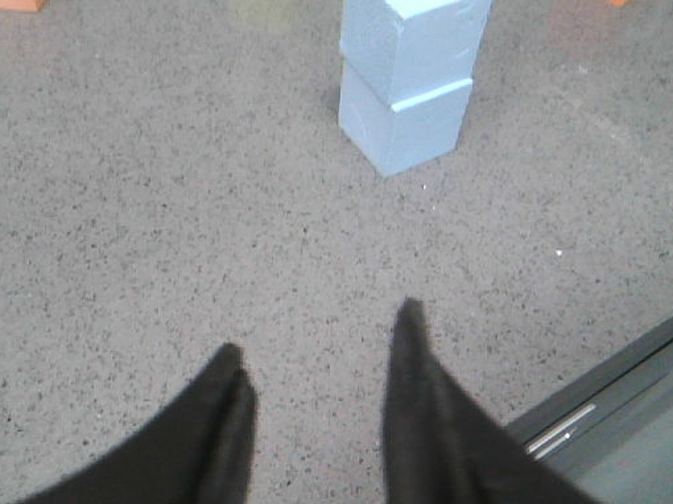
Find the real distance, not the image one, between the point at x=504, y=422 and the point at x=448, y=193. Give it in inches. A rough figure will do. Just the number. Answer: 6
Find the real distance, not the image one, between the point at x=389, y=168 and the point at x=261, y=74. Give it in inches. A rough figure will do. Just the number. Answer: 5
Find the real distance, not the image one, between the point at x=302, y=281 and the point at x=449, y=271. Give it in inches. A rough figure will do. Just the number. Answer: 3
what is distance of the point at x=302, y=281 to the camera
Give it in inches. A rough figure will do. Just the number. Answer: 15
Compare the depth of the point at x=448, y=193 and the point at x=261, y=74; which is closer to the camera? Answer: point at x=448, y=193
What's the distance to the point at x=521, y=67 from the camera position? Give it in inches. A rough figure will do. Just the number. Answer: 20
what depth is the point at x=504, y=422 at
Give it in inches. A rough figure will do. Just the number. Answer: 13
